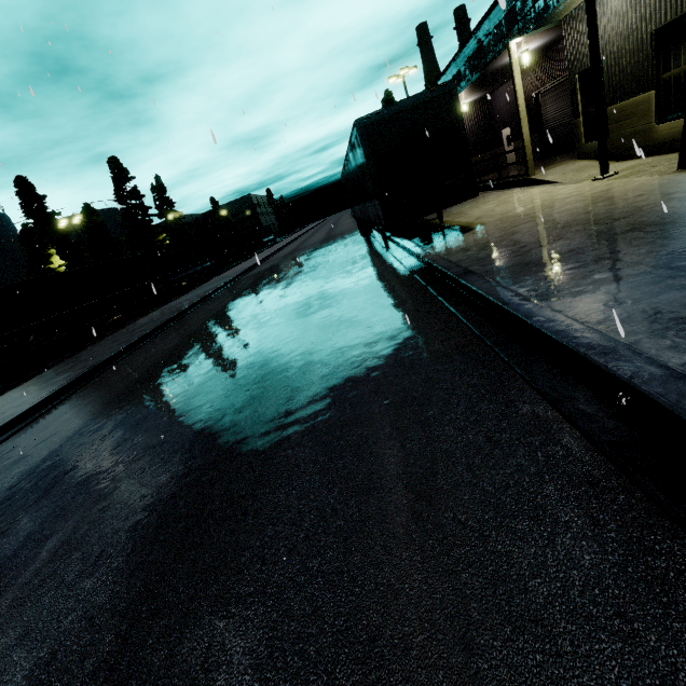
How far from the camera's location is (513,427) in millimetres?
2869

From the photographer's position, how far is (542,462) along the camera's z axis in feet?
8.12

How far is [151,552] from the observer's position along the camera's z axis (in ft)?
10.1

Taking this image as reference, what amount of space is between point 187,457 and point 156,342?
10754mm

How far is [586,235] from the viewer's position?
19.0 feet

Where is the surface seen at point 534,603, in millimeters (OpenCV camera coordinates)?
(971, 1323, 1748)

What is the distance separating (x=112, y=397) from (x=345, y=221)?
5095 cm

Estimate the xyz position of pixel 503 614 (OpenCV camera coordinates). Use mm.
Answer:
(816, 1383, 1754)

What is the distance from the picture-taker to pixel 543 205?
9328 mm

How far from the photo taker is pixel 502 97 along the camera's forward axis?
2253 centimetres

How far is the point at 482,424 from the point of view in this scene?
303 centimetres

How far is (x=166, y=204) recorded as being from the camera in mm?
59451

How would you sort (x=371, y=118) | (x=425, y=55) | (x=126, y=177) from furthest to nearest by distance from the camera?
(x=425, y=55) > (x=126, y=177) > (x=371, y=118)

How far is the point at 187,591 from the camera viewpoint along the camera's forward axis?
2561 millimetres

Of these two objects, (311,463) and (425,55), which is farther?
(425,55)

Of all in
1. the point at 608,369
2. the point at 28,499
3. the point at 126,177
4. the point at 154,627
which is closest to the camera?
the point at 154,627

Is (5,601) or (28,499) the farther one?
(28,499)

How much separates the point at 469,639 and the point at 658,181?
9.49 metres

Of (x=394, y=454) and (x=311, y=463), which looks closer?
(x=394, y=454)

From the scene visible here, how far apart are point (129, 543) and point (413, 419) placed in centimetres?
298

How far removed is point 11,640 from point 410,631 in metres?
3.25

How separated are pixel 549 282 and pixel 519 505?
3420mm

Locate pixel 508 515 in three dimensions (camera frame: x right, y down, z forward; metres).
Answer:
(1.06, 1.11, 2.21)
